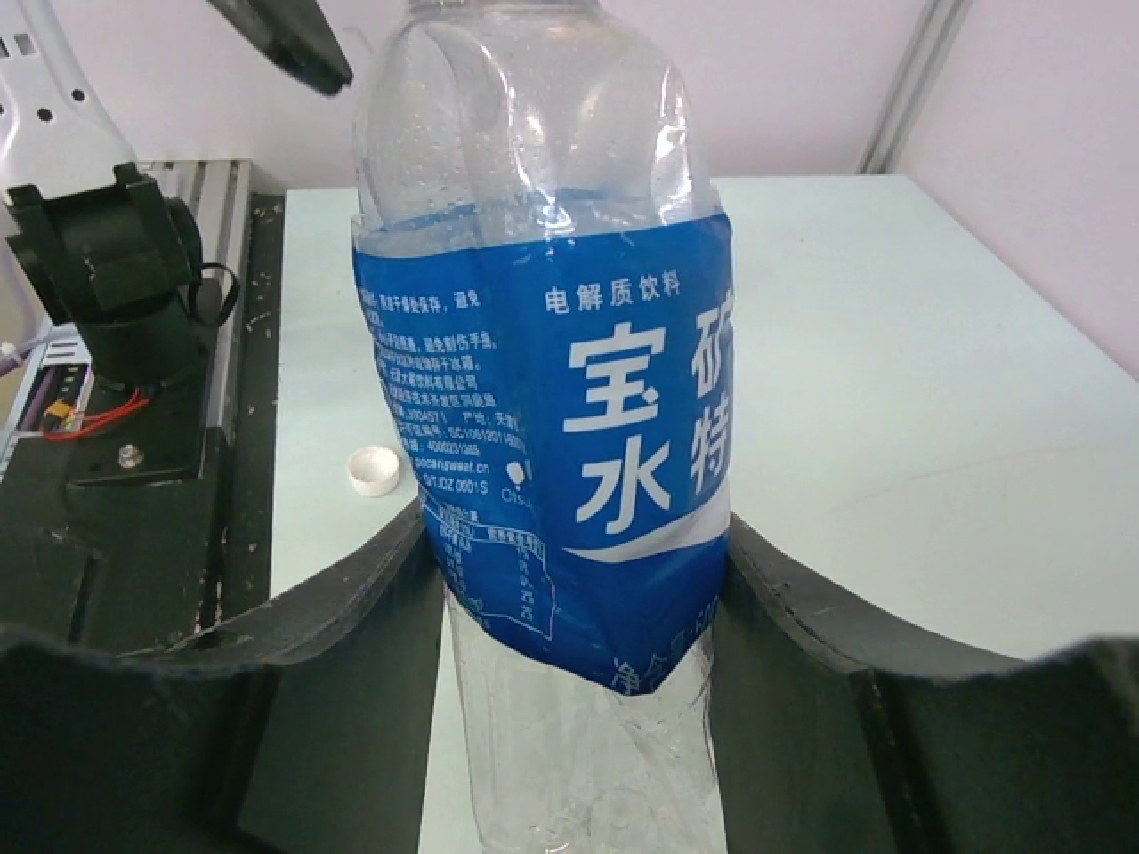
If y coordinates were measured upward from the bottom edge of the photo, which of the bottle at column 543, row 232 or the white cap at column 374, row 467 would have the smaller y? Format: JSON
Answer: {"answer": "the white cap"}
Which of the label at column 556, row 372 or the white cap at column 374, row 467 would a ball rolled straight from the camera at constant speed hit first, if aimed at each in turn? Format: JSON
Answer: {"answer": "the label"}
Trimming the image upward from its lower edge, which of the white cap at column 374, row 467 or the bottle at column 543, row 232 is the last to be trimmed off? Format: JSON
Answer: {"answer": "the bottle"}
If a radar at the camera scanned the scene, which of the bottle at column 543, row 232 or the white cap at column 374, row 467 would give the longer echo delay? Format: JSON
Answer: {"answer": "the white cap"}
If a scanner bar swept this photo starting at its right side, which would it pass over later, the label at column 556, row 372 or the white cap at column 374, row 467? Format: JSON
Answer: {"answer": "the white cap"}
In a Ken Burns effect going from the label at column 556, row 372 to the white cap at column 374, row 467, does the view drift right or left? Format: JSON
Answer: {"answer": "left"}
